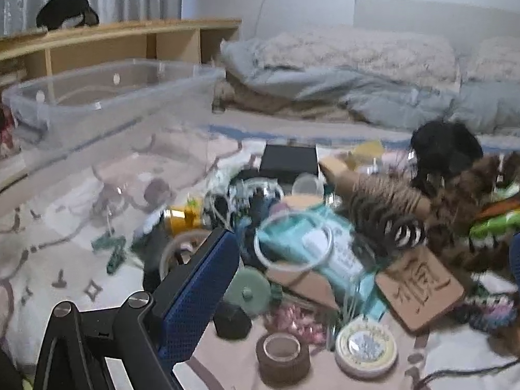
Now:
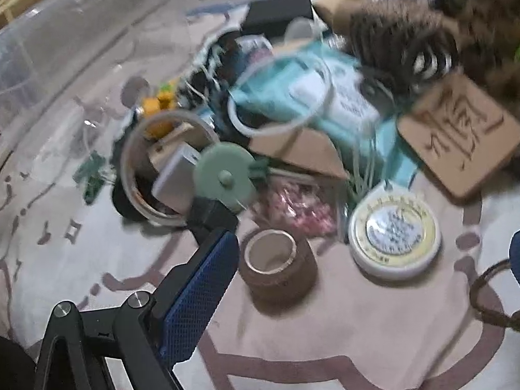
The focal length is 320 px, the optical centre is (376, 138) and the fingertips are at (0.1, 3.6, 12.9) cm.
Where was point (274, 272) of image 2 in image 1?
[283, 360]
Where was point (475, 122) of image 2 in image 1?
[430, 282]
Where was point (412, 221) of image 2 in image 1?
[379, 342]
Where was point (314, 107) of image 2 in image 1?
[319, 258]
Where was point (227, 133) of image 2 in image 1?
[248, 259]
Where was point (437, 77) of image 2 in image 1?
[408, 247]
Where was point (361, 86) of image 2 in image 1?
[353, 246]
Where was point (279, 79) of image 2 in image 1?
[294, 230]
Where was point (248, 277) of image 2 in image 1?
[263, 360]
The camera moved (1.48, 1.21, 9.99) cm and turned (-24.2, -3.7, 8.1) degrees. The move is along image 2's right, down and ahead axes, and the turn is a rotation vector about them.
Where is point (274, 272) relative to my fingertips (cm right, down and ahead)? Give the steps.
Same point in image 1: (283, 360)
Lens distortion: too large to triangulate
Depth ≈ 14.6 cm
Right of the camera ≈ -5.2 cm
Down from the camera ≈ 6.8 cm
From the fingertips = (right, down, depth) - fingertips = (-5.2, 6.8, 14.6) - (0.1, 3.6, 12.9) = (-5.3, 3.2, 1.7) cm
Would the fingertips close on that exact spot? no
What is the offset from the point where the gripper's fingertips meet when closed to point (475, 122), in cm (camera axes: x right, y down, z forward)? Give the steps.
Same point in image 1: (430, 282)
Lens distortion: too large to triangulate
Depth ≈ 20.4 cm
Right of the camera ≈ 6.5 cm
Down from the camera ≈ -1.1 cm
From the fingertips = (right, down, depth) - fingertips = (6.5, -1.1, 20.4) - (0.1, 3.6, 12.9) = (6.4, -4.7, 7.5) cm
Would the fingertips close on that exact spot? no
